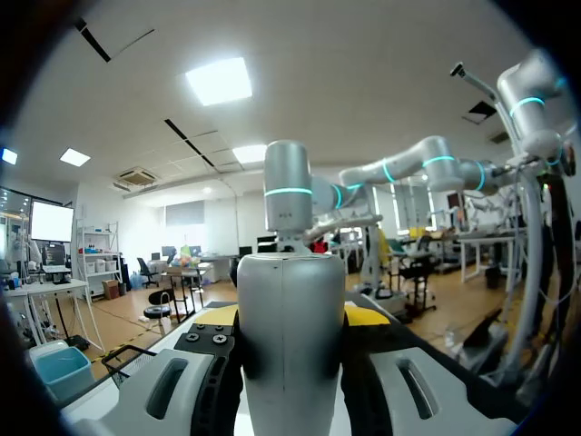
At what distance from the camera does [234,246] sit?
468.6cm

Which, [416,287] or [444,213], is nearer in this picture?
[416,287]

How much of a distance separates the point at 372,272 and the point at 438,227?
3300 mm

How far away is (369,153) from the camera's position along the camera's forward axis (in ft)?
11.87

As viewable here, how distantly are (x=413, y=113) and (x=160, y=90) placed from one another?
3.27 meters

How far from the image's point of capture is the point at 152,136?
77.97 inches

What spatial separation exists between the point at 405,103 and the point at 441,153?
7.416ft

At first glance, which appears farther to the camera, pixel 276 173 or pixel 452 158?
pixel 452 158

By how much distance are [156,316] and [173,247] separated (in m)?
3.81

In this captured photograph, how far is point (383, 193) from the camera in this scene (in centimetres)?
460.0

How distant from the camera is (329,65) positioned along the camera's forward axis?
141.0 centimetres

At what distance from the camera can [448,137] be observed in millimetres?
2608

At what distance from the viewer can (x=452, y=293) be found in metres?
1.93

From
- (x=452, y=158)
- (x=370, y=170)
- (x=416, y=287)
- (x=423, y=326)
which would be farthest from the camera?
(x=416, y=287)

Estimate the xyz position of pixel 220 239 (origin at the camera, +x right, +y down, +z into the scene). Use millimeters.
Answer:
(-1930, 376, 4692)

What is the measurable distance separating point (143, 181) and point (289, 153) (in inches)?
179.21

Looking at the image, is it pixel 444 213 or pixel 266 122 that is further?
pixel 444 213

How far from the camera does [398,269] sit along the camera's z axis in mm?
2360

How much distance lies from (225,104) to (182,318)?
2693 millimetres

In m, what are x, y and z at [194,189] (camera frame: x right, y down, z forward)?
(-2.509, -0.884, 4.296)

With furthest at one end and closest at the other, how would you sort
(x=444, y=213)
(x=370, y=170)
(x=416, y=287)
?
(x=444, y=213) → (x=416, y=287) → (x=370, y=170)

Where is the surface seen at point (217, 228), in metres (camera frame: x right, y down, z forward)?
(-2.016, 0.096, 4.720)

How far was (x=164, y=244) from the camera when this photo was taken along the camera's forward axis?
15.041 ft
